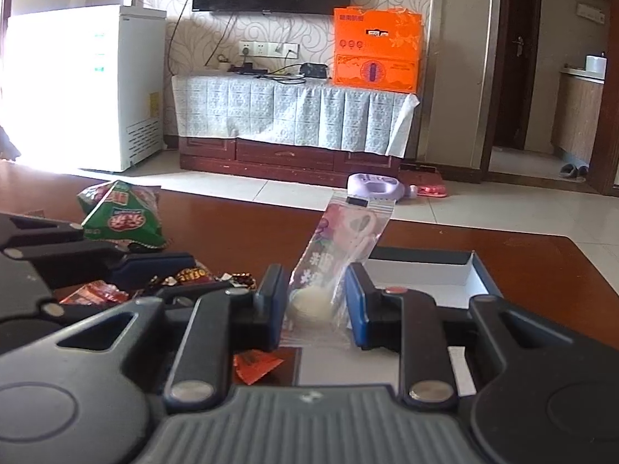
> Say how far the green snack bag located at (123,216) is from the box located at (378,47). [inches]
64.0 in
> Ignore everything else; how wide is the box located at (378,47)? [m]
0.401 m
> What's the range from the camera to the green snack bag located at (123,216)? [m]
0.403 m
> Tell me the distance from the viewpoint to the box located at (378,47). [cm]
181.5 cm
